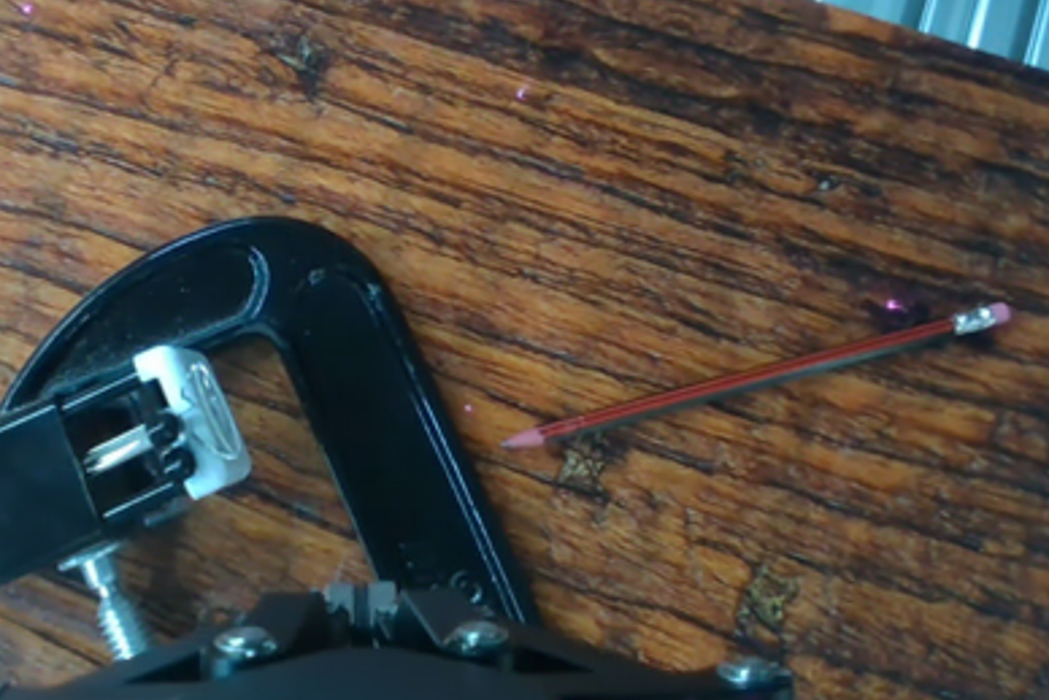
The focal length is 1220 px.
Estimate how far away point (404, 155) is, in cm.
44.1
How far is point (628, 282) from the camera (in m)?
0.43
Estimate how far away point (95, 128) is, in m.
0.45
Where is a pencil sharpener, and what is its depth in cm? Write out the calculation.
Pixel: (93, 460)
Edges: (30, 402), (94, 545)
Size in the image = √((94 − 30)² + (545 − 402)²) = 157 px
Actual size ≈ 4.5 cm
Depth = focal length × actual size ÷ size in the image = 1220 × 4.5 ÷ 157 = 35.0 cm
